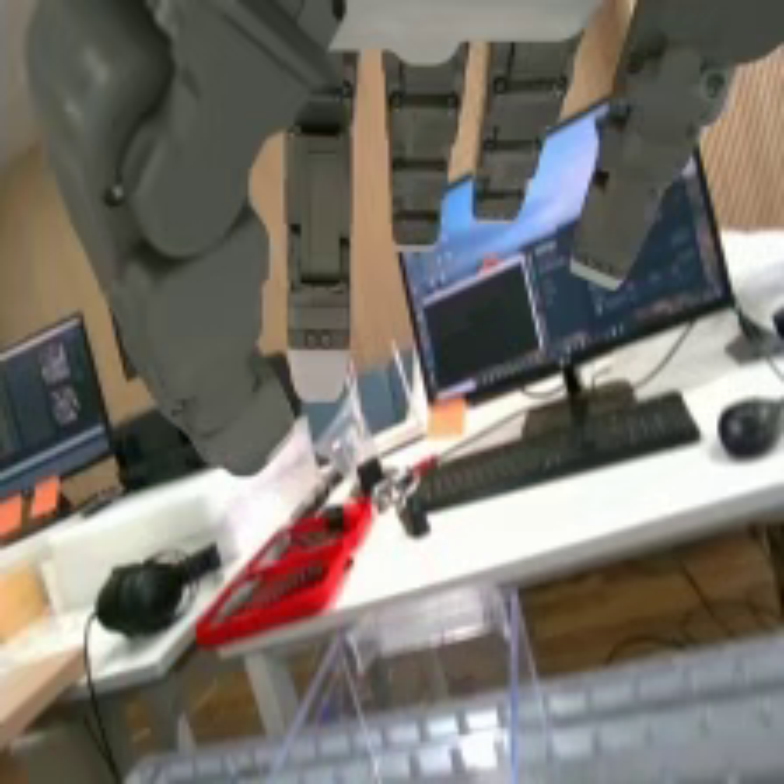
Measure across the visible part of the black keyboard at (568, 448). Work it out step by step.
True size: about 41.7 cm
Edges: (420, 489), (687, 417)
Apparent size = sqrt((687 - 420)^2 + (489 - 417)^2) = 277 px
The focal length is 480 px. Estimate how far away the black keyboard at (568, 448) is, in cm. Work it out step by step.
Distance from the camera = focal length * true size / apparent size = 480 * 41.7 / 277 = 72.3 cm
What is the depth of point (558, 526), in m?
0.578
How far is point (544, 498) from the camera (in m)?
0.659
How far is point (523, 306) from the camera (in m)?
0.897
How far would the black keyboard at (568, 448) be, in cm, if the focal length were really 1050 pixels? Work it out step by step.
Distance from the camera = focal length * true size / apparent size = 1050 * 41.7 / 277 = 158.1 cm
